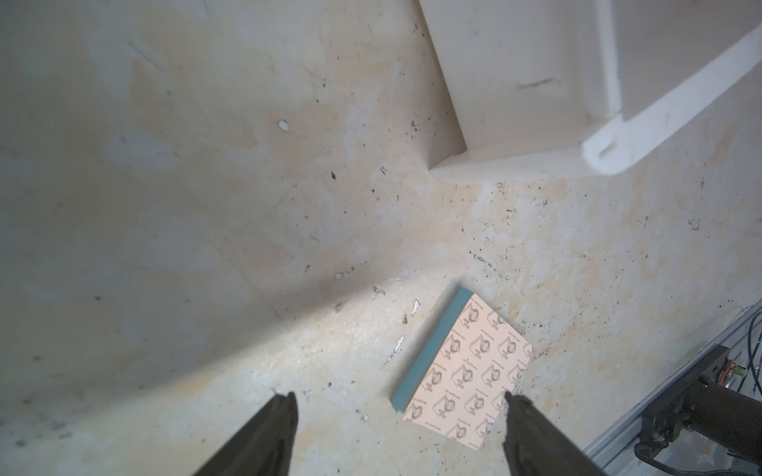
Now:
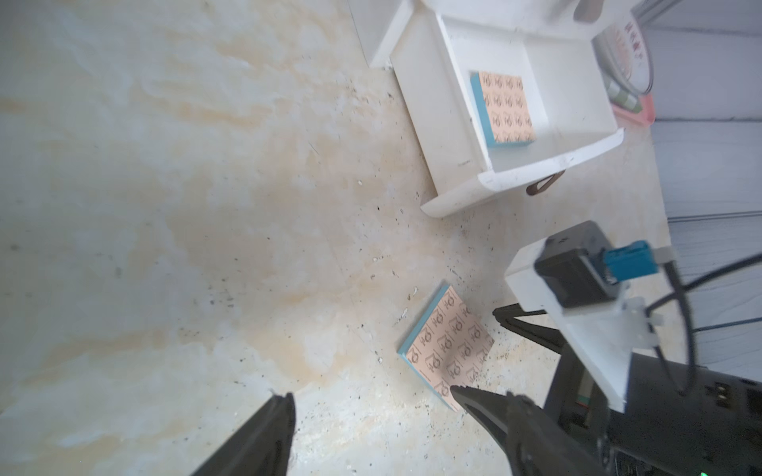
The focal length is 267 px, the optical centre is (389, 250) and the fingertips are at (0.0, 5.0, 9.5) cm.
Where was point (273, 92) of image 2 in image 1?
out of view
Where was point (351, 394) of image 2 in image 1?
[326, 471]
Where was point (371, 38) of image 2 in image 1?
out of view
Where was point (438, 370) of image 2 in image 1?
[453, 413]
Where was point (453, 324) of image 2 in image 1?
[475, 347]
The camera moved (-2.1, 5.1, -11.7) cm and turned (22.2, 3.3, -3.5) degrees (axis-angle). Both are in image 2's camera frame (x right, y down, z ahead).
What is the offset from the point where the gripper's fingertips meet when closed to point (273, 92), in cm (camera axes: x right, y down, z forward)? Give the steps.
Match in image 1: out of view, so can't triangulate
Estimated depth ≈ 20.7 cm
Right of the camera ≈ -9.0 cm
Down from the camera ≈ -11.6 cm
From the fingertips = (right, down, depth) − fingertips = (-9.0, -11.6, 20.7) − (0.0, 5.0, 9.5) = (-9.0, -16.6, 11.2) cm
Would the fingertips close on that exact spot? no
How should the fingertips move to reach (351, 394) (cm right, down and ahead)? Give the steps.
Match in image 1: (326, 471)
Lens distortion: small
Corrected for the turn = (326, 471) rotated by (-22.2, -3.3, 3.5) degrees = (236, 750)
Shift in y = 750 − 394 = 356 px
Pixels from centre = 750 − 250 = 500 px
Depth = (focal length × move down − pixels from centre × move ahead) ÷ shift = (267 × 5.1 − 500 × (-11.7)) ÷ 356 = (1361.7 − (-5850)) ÷ 356 = 7211.7 ÷ 356 = 20.3 cm
Right of the camera ≈ -2.9 cm
Down from the camera ≈ 10.2 cm
From the fingertips = (right, down, depth) − fingertips = (-2.9, 10.2, 20.3) − (0.0, 5.0, 9.5) = (-2.9, 5.2, 10.8) cm
Would the fingertips close on that exact spot? no
